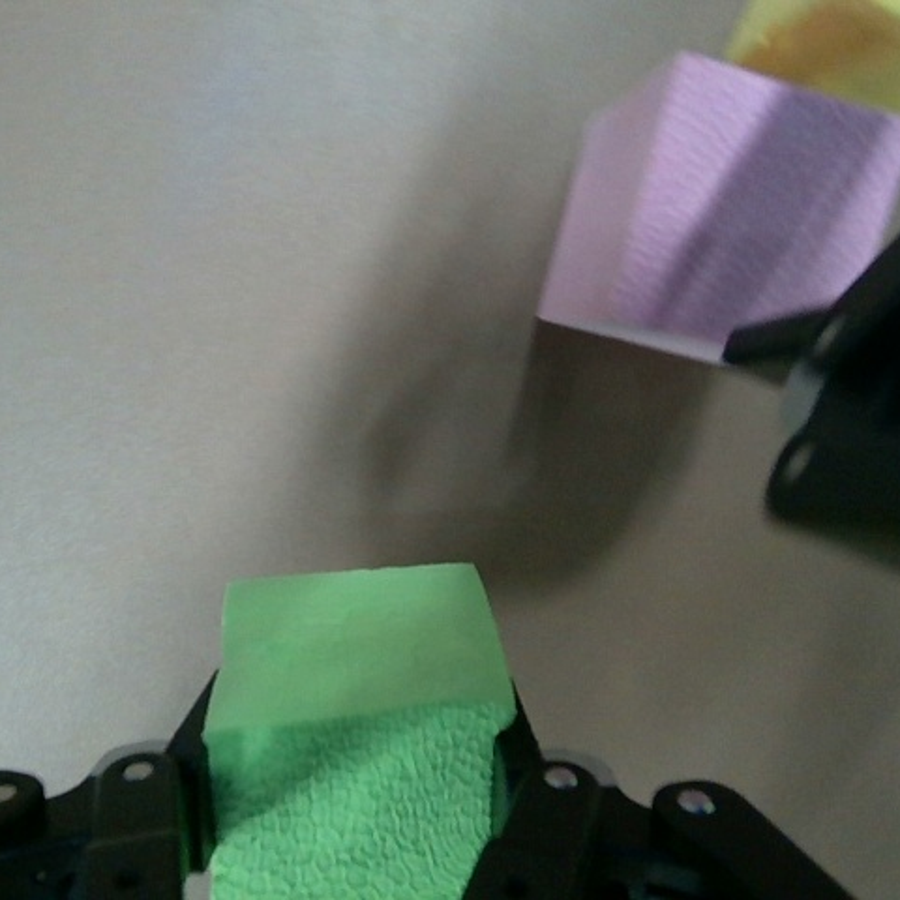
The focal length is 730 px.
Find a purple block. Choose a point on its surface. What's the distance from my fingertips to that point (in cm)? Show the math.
Where the fingertips would meet: at (363, 733), depth ≈ 16.4 cm
Purple block: at (734, 195), depth ≈ 16.1 cm
Forward = object depth − fingertip depth = 16.1 − 16.4 = -0.3 cm
Right of the fingertips ≈ 8.3 cm
Down from the fingertips ≈ -12.1 cm
Total distance = √(forward² + right² + down²) = √((-0.3)² + 8.3² + (-12.1)²) = 14.7 cm
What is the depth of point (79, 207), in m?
0.210
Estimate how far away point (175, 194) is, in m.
0.212
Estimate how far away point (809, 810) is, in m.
0.273
